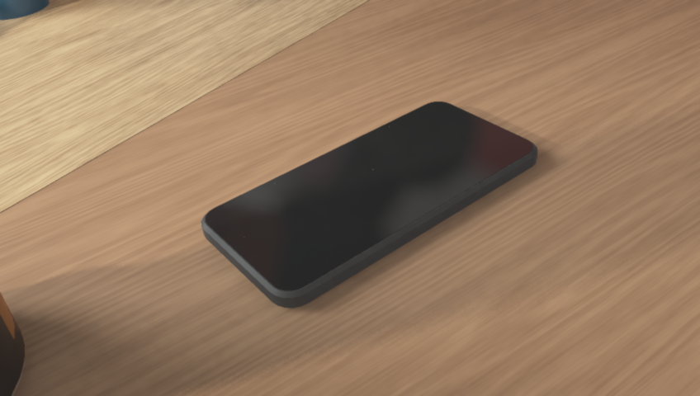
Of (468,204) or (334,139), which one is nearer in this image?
(468,204)

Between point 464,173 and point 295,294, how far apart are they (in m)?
0.095

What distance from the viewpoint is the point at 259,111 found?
366 mm

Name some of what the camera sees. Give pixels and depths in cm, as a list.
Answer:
- phone [363,200]: 28.1 cm

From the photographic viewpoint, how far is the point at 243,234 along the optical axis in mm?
269

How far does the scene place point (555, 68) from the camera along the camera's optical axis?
1.242 feet

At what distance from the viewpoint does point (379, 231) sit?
264 mm

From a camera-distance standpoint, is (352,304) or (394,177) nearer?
(352,304)

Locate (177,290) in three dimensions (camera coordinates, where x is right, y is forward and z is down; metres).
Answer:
(-0.065, 0.258, 0.035)

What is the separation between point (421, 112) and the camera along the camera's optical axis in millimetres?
335

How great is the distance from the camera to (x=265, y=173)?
1.041 feet

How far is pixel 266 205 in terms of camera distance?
0.284 meters

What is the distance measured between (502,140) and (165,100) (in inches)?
7.51

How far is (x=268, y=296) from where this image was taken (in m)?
0.247

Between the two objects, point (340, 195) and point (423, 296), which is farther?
point (340, 195)

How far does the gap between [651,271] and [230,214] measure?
6.40 inches

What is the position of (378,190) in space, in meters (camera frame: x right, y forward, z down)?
(0.012, 0.285, -0.003)

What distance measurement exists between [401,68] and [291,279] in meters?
0.187
